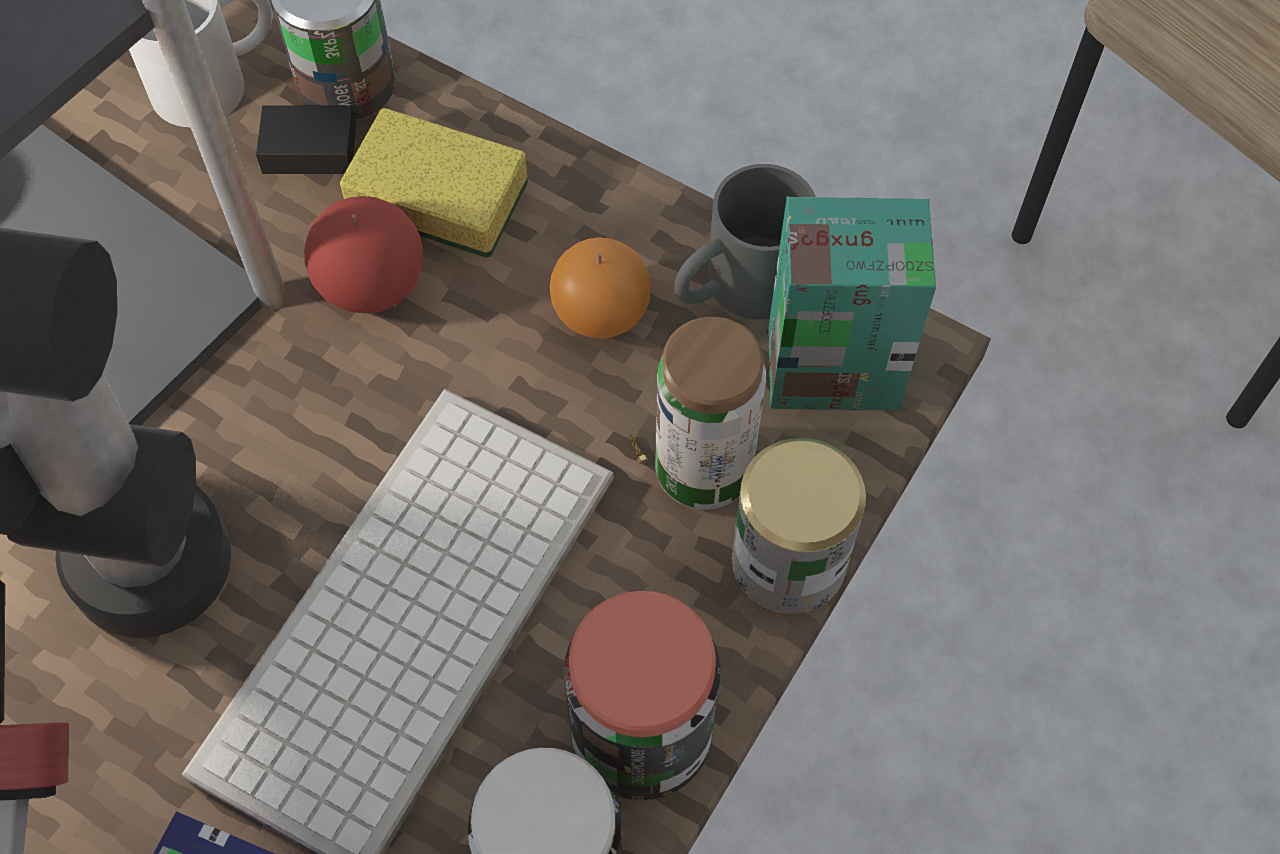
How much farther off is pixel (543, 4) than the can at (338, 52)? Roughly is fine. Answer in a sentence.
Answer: The extra depth of pixel (543, 4) over the can at (338, 52) is 1324 millimeters.
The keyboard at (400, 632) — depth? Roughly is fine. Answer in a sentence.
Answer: By my estimate, the keyboard at (400, 632) is 1039 millimeters from the camera.
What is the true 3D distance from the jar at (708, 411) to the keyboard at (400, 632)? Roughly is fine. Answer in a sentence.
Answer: Measured point to point, the jar at (708, 411) and the keyboard at (400, 632) are 243 millimeters apart.
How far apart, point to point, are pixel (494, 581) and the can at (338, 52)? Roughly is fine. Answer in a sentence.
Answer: Going straight from pixel (494, 581) to the can at (338, 52) covers 395 millimeters.
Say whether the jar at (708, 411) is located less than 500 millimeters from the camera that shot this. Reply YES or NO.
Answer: NO
